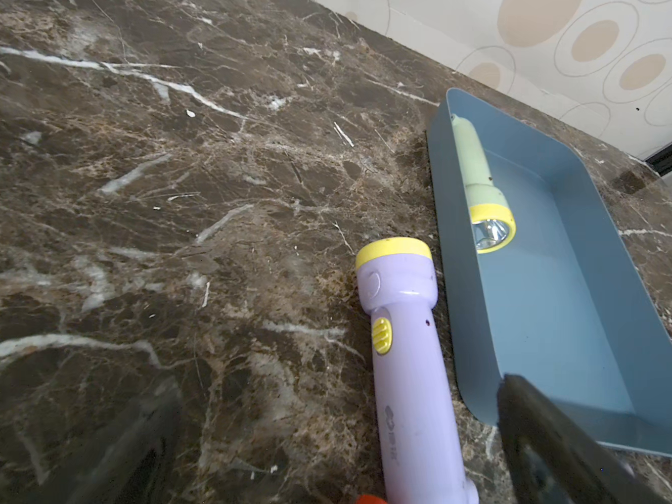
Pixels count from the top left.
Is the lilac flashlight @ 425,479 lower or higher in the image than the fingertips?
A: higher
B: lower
B
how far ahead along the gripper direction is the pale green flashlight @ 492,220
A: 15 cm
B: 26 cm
A
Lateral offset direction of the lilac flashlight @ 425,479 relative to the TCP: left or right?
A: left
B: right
B
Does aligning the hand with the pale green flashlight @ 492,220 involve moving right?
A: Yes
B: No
A
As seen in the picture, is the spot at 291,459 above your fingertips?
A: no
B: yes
A
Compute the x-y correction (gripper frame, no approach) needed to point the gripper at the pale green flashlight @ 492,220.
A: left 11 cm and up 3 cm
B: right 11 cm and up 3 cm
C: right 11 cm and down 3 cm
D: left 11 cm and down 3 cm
C
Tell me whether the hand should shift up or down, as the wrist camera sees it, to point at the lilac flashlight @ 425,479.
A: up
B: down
B
